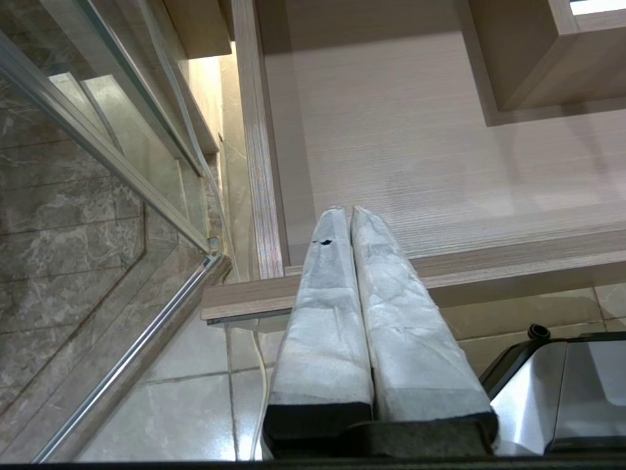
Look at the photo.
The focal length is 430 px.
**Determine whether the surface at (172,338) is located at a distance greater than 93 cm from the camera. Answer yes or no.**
No

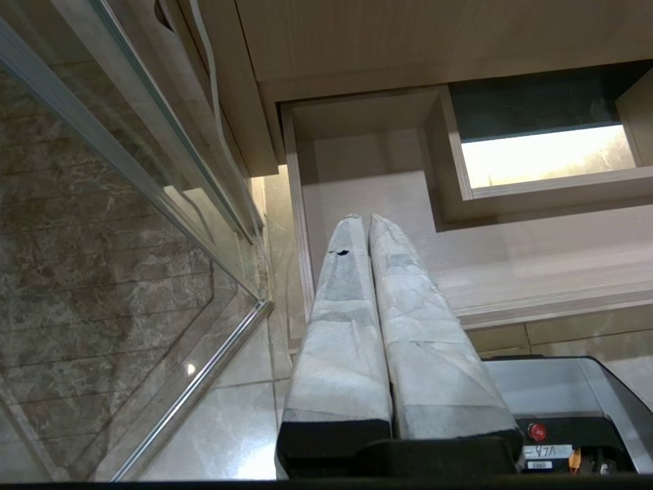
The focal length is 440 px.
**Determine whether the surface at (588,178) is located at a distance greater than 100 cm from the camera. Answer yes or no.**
No

